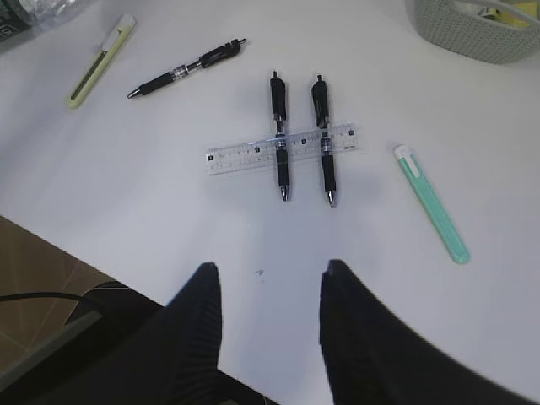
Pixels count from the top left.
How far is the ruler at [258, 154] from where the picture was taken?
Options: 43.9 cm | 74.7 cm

43.9 cm

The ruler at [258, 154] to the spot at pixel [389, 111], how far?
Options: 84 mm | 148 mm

148 mm

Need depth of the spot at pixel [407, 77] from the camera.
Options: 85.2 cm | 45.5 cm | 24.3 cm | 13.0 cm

45.5 cm

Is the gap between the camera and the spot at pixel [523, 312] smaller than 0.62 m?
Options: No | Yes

Yes

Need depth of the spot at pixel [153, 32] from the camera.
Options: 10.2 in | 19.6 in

19.6 in

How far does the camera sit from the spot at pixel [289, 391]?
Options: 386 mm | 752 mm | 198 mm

386 mm

